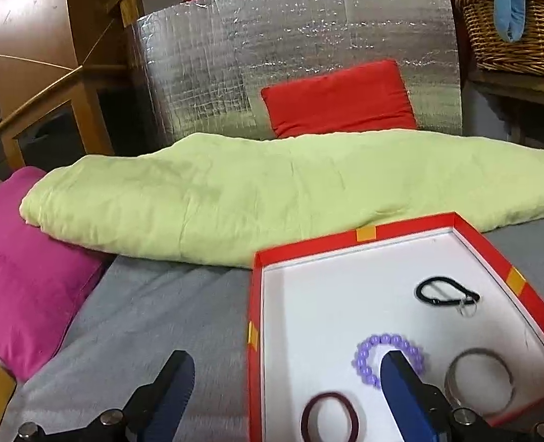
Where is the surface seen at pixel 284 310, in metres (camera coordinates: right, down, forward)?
(0.013, 0.092, 0.310)

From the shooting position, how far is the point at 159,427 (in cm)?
6.8

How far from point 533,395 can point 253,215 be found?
1.163 feet

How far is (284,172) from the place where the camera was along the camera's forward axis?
0.448m

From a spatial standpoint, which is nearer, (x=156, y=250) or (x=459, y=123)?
(x=156, y=250)

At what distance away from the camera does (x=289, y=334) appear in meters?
0.277

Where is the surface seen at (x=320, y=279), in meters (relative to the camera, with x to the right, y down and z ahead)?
(0.055, 0.065, 0.340)

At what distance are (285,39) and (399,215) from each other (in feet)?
2.311

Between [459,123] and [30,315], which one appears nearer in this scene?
[30,315]

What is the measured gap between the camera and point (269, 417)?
199mm

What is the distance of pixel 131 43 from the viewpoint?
0.813 m

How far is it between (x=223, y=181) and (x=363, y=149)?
0.226m

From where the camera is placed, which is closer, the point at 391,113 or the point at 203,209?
the point at 203,209

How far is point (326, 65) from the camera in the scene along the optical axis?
33.25 inches

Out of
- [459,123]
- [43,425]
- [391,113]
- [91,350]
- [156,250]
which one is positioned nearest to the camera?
[43,425]

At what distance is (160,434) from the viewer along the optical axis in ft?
0.223

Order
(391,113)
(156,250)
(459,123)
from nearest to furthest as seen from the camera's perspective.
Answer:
(156,250) < (391,113) < (459,123)

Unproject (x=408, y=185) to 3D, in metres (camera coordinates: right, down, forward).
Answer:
(0.188, -0.055, 0.400)

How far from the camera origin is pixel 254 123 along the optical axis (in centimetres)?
94.0

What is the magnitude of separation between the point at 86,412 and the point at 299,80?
35.95 inches

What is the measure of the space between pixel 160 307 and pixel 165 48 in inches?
32.69

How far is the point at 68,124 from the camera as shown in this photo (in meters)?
0.738

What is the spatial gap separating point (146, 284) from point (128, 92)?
0.757 meters
